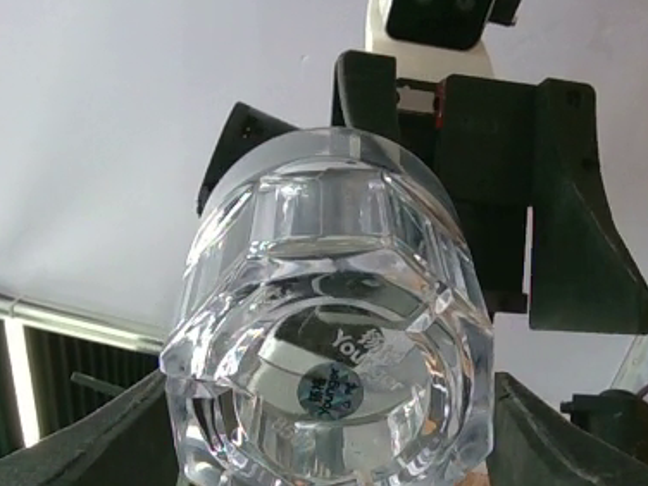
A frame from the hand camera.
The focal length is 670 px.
How far does the tumbler at pixel (328, 357) sit from the surface at (461, 183)?
150 millimetres
Need to know the nearer one: the tumbler at pixel (328, 357) or the surface at (490, 130).
the tumbler at pixel (328, 357)
So is the surface at (461, 183) further from the camera than 190 millimetres, would you say?
yep
Camera-to-surface at (471, 223) range?
267 millimetres
I need to know: is the surface at (180, 88) over 1000 millimetres from the camera?
nope
